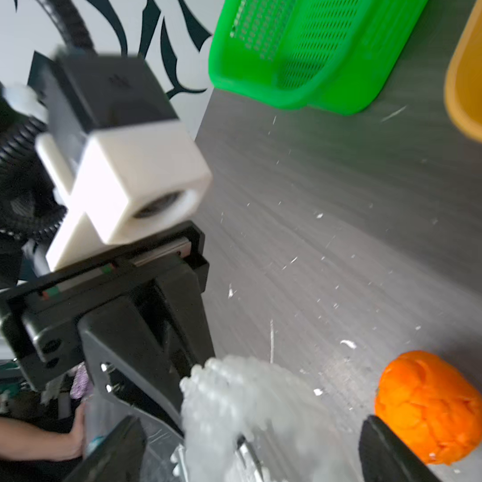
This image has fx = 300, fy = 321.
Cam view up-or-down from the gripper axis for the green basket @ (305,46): Up
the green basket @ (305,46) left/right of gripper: Right
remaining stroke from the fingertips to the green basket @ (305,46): 0.42 m
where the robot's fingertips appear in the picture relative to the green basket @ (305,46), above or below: Below
